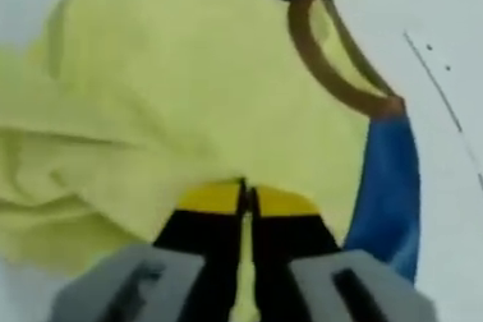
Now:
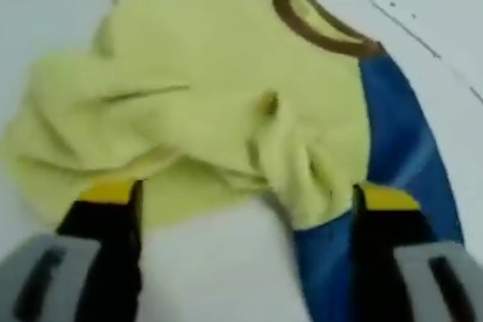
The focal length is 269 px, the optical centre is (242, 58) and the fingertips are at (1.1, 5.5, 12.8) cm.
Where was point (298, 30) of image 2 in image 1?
[308, 59]
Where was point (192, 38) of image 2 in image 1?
[168, 41]
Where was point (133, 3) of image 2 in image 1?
out of view
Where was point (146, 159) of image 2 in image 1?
[71, 205]
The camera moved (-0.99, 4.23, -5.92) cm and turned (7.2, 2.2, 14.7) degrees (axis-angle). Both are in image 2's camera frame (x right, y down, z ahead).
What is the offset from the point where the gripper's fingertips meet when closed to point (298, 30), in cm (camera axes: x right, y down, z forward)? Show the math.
Same point in image 1: (308, 59)
Lens distortion: small
Without the rotation = (308, 59) rotated by (-7.2, -2.2, -14.7) degrees = (300, 77)
Disparity in y = 77 − 30 = 47 px
Pixels from centre = 77 − 58 = 19 px
Depth = (focal length × move down − pixels from centre × move ahead) / disparity = (269 × 4.23 − 19 × (-5.92)) / 47 = (1137.87 − (-112.48)) / 47 = 1250.35 / 47 = 26.6 cm
Right of the camera = (x − centre x) × depth / focal length = (298 − 242) × 26.6 / 269 = 5.5 cm
Down from the camera = (y − centre y) × depth / focal length = (30 − 58) × 26.6 / 269 = -2.8 cm
Offset = (right, down, depth) − fingertips = (5.5, -2.8, 26.6) − (1.1, 5.5, 12.8) = (4.4, -8.3, 13.8) cm
Would closing now pinch that exact spot? no
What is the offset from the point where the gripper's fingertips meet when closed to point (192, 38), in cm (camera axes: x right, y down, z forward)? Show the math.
Same point in image 1: (168, 41)
Lens distortion: small
Without the rotation = (168, 41) rotated by (-7.2, -2.2, -14.7) degrees = (159, 95)
Disparity in y = 95 − 38 = 57 px
Pixels from centre = 95 − 58 = 37 px
Depth = (focal length × move down − pixels from centre × move ahead) / disparity = (269 × 4.23 − 37 × (-5.92)) / 57 = (1137.87 − (-219.04)) / 57 = 1356.91 / 57 = 23.8 cm
Right of the camera ≈ -4.6 cm
Down from the camera ≈ -1.8 cm
Offset = (right, down, depth) − fingertips = (-4.6, -1.8, 23.8) − (1.1, 5.5, 12.8) = (-5.7, -7.3, 11.0) cm
Would closing now pinch that exact spot? no
